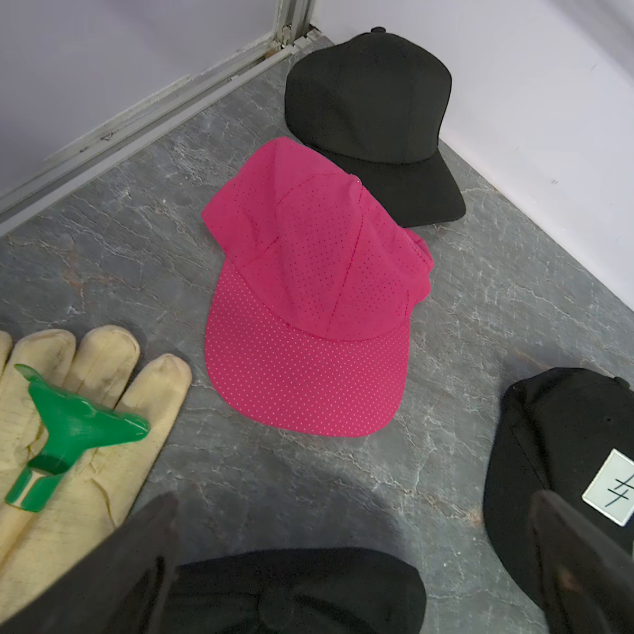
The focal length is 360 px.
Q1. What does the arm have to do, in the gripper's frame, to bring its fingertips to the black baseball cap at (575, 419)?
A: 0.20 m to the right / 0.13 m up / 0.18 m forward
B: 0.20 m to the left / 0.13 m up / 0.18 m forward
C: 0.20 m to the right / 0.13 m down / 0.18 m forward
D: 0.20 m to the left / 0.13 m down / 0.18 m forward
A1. C

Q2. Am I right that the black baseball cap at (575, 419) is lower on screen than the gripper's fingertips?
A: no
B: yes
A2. A

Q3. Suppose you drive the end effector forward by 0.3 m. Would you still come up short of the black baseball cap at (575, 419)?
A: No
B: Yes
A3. A

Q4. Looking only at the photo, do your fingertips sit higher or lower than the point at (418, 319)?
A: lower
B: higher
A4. A

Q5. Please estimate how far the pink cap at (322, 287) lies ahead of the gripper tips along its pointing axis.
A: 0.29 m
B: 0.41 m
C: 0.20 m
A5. C

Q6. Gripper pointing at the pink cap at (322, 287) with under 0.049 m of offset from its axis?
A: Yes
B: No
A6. A

